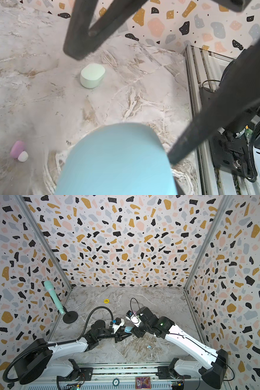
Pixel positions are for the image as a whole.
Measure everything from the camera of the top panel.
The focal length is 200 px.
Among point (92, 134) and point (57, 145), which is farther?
point (57, 145)

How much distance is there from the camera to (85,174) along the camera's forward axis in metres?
0.075

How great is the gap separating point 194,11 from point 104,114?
17.71 inches

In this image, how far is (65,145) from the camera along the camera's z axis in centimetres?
30.2

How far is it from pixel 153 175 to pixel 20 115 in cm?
30.3

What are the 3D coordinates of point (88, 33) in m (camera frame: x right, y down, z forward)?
(-0.023, -0.032, 0.105)

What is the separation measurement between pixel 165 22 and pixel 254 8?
0.845ft

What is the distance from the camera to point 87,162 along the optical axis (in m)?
0.080

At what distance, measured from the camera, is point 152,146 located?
3.48 inches

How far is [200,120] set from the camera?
70mm

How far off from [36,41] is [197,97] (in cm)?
40.7

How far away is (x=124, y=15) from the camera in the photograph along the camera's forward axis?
4.69 inches

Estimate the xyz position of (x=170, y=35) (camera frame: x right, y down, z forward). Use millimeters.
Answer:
(136, -198, 667)

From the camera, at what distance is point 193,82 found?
50.9 cm

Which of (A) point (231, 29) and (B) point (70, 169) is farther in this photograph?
(A) point (231, 29)

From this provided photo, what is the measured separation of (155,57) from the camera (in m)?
0.557

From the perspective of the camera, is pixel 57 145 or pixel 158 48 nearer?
pixel 57 145

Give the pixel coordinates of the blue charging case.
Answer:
(115, 181)
